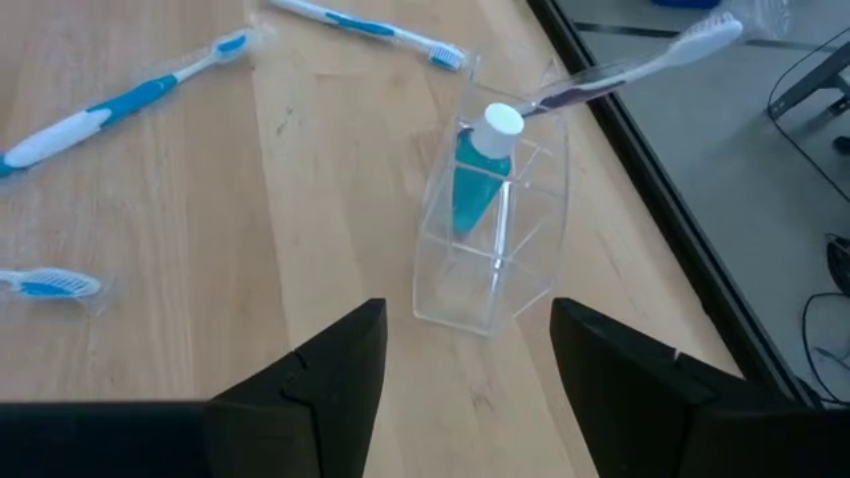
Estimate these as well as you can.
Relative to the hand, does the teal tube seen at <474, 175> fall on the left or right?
It's right for the teal tube seen at <474, 175>.
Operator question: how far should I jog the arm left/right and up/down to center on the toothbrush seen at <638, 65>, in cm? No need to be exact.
It needs 11 centimeters to the right and 6 centimeters up.
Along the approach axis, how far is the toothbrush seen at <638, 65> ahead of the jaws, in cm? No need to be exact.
16 centimeters ahead.
